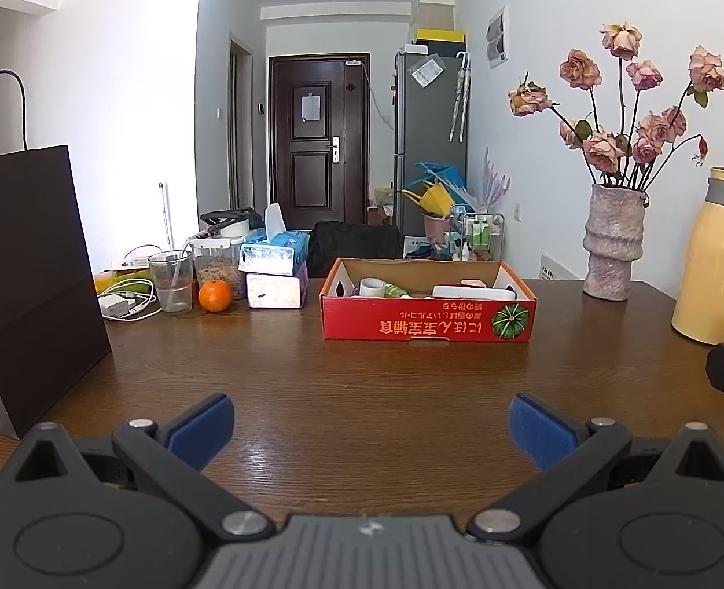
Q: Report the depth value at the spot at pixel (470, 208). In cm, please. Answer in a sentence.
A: The spot at pixel (470, 208) is at a depth of 263.0 cm.
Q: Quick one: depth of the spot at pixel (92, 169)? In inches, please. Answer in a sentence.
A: The camera sees the spot at pixel (92, 169) at a depth of 108.7 in.
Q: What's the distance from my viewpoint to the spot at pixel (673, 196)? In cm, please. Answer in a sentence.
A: Looking through the camera, the spot at pixel (673, 196) is about 89.1 cm away.
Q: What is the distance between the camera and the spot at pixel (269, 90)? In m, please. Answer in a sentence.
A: The depth of the spot at pixel (269, 90) is 4.616 m.
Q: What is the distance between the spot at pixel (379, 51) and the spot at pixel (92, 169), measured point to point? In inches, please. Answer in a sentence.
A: A string stretched from the spot at pixel (379, 51) to the spot at pixel (92, 169) would measure 132.1 in.
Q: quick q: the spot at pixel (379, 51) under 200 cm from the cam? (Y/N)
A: N.
